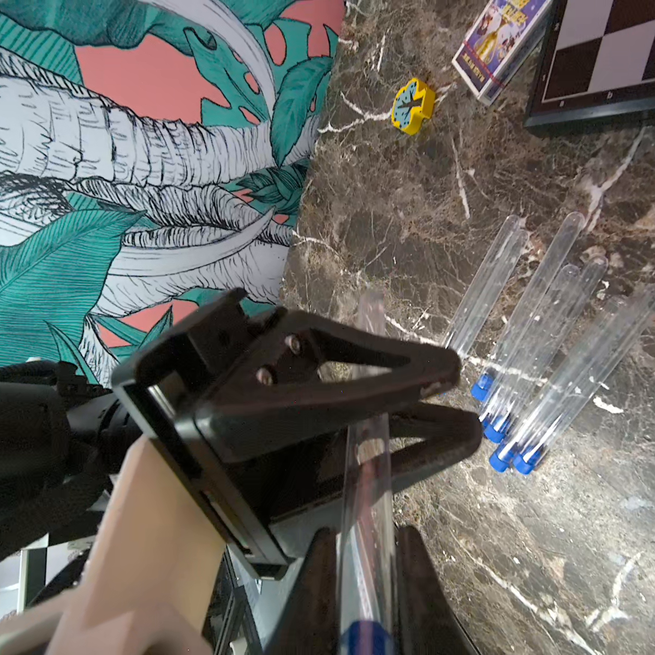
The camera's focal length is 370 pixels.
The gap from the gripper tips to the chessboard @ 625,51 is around 309 mm.
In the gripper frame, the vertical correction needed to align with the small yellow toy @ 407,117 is 110 mm up.
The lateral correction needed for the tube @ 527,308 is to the right.
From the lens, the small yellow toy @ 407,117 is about 412 mm away.
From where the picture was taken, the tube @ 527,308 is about 304 mm away.
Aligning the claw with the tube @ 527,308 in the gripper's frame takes 136 mm right and 28 mm down.
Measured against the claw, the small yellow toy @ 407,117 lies right.
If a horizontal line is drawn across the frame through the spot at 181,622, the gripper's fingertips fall above it.
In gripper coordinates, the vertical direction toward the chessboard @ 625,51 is up.
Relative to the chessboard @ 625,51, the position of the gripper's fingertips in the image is lower.
